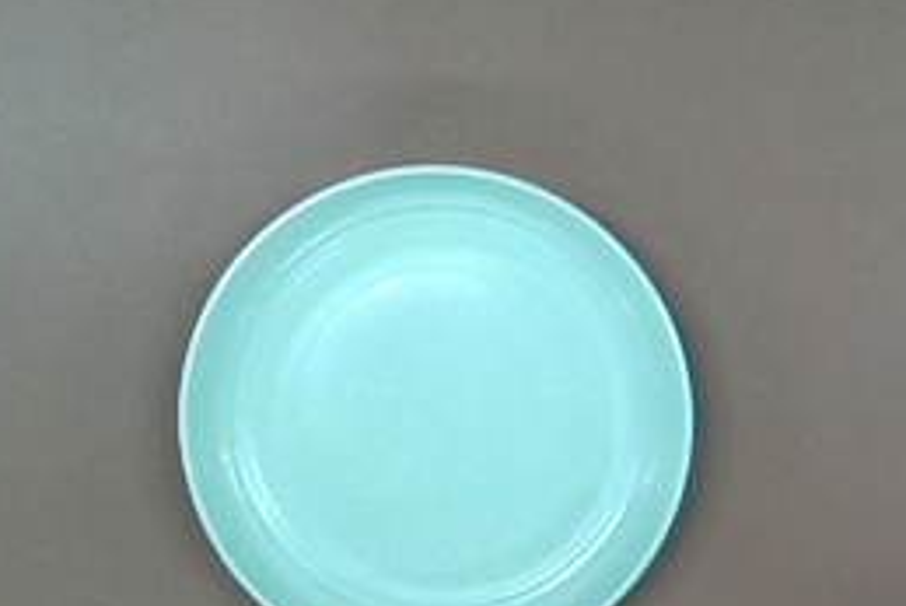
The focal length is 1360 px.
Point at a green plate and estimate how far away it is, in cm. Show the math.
Pixel: (435, 418)
Edges: (180, 420), (694, 420)
Apparent size = 694 - 180 = 514 px
Physical size ~ 20.1 cm
Depth = focal length * physical size / apparent size = 1360 * 20.1 / 514 = 53.2 cm
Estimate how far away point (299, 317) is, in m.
0.54
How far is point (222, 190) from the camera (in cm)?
54.0
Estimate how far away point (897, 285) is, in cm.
55.3
